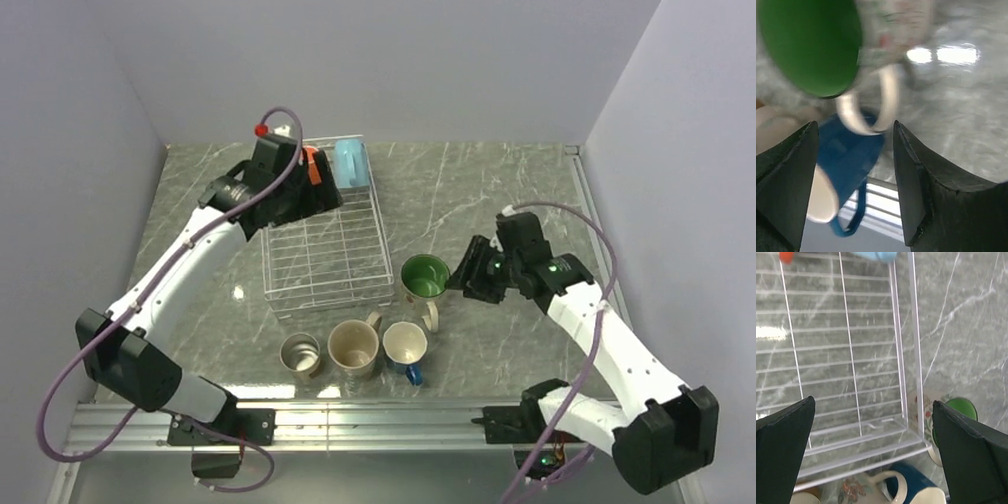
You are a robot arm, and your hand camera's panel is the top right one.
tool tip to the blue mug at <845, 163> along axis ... 0.03 m
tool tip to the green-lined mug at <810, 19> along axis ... 0.13 m
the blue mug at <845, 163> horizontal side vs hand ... Left
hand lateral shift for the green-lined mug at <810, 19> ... 0.04 m to the left
